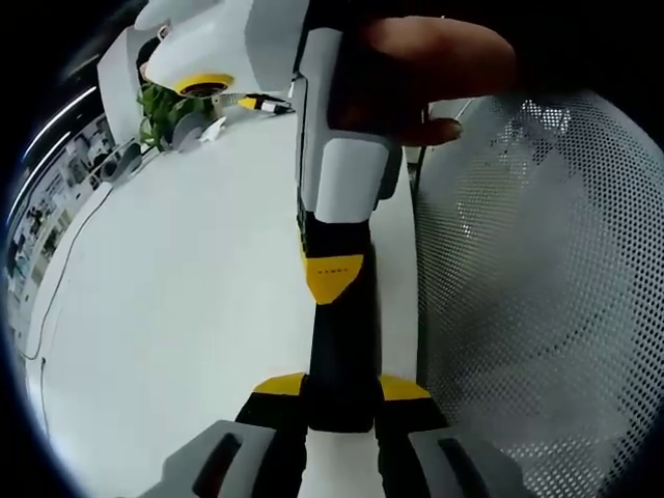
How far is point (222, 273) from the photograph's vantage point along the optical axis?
6.37 inches

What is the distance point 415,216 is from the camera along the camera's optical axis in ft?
0.700

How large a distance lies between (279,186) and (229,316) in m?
0.158

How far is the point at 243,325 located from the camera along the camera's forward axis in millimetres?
137

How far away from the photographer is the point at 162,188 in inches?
10.47

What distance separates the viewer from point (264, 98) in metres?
0.416

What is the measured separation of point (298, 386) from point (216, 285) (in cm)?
11.2

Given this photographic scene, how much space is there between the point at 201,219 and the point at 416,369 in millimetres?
250

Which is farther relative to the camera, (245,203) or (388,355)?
(245,203)

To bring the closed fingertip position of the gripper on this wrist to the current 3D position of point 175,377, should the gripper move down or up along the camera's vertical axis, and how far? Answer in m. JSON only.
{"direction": "down", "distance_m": 0.031}

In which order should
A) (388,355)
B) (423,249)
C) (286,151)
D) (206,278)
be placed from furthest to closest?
(286,151)
(423,249)
(206,278)
(388,355)

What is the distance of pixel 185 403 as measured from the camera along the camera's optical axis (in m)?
0.099

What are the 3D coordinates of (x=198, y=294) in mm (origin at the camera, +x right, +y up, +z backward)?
(-117, -24, -150)

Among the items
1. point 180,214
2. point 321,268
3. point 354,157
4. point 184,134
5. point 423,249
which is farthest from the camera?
point 184,134

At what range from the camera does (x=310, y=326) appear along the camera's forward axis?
139mm

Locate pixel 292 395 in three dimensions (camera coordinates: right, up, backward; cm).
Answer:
(-2.2, -5.6, -8.0)

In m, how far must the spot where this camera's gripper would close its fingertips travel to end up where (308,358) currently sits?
0.020

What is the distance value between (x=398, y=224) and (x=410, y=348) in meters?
0.113

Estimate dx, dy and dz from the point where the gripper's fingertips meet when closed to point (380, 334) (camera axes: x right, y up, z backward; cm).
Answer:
(2.7, 0.5, -1.4)

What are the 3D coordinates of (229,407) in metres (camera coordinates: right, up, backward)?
(-0.071, -0.090, -0.103)

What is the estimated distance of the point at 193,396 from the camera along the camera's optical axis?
0.103 metres

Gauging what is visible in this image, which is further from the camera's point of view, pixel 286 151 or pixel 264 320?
pixel 286 151

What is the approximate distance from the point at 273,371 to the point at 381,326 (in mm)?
76

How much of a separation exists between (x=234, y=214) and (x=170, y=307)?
0.377ft

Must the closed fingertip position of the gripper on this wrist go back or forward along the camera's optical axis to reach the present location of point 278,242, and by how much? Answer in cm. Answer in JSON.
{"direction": "forward", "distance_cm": 5.6}

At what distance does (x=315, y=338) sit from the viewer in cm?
12.8

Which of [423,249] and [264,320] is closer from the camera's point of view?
[264,320]
